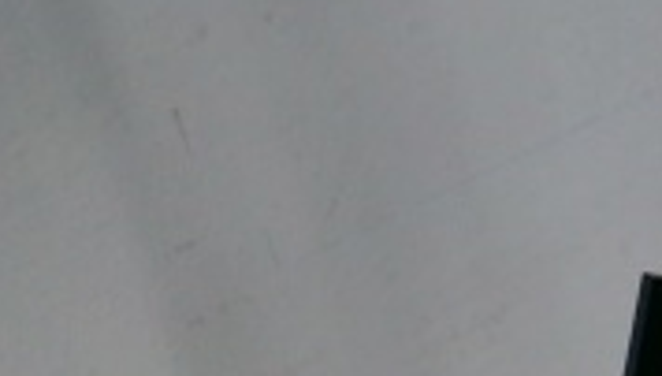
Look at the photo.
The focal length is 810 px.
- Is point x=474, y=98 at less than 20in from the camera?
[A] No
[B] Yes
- B
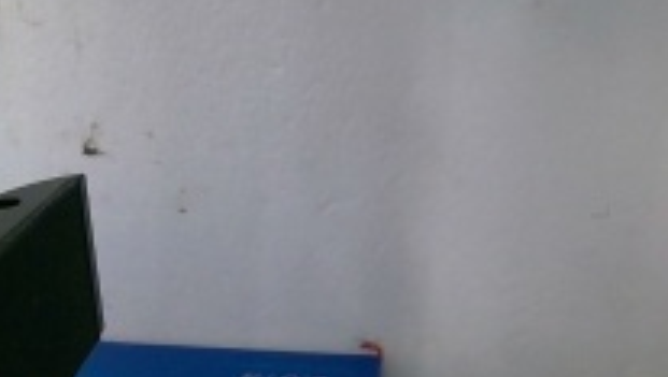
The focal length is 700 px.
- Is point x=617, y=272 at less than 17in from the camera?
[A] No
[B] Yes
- B
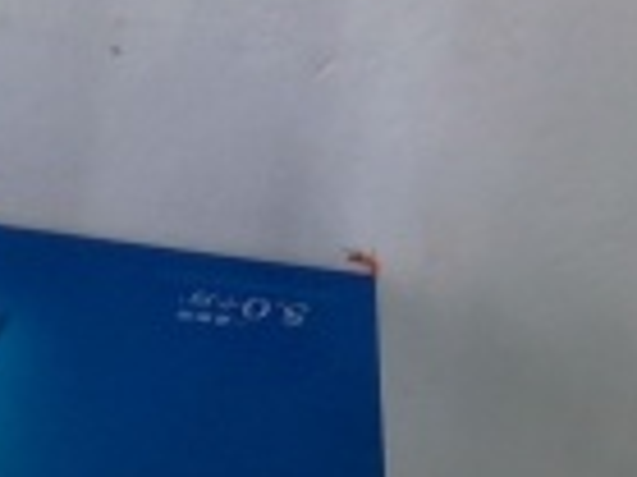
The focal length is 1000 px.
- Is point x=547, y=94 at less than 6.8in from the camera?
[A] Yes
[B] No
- B
